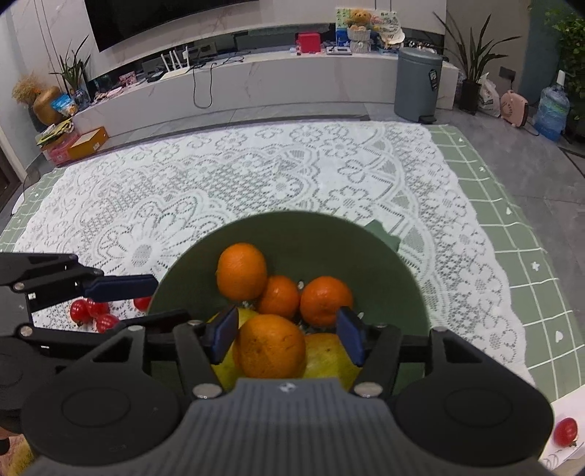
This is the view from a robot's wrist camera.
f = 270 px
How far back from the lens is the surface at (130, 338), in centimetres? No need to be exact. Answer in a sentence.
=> From where the picture was taken, the surface at (130, 338) is about 7 centimetres away.
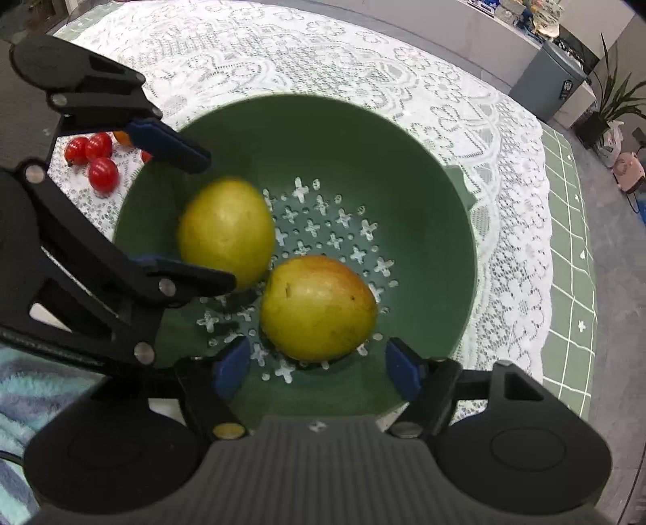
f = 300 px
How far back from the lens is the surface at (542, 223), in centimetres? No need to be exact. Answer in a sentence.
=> From where the picture was taken, the surface at (542, 223) is about 28 centimetres away.
